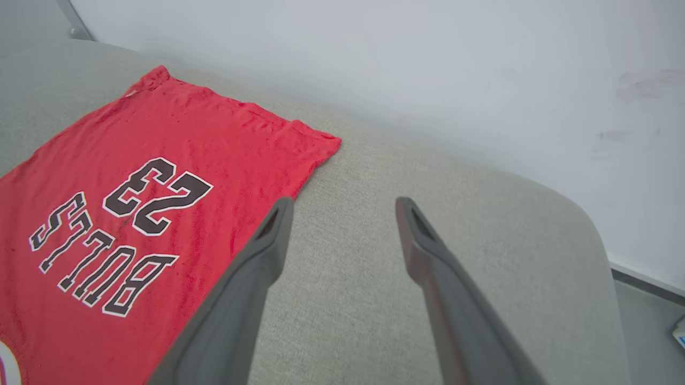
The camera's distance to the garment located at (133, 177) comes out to 30.2 centimeters.
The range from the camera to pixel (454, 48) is 43.2 centimeters.
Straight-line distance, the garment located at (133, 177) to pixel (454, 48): 50.7 centimeters.
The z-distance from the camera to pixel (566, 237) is 32.8 centimeters.
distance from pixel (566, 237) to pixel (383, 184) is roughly 25.0 centimeters
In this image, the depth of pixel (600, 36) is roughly 34.1 centimeters.
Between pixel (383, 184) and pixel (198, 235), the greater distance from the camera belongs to pixel (383, 184).
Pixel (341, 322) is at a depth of 23.8 centimeters.
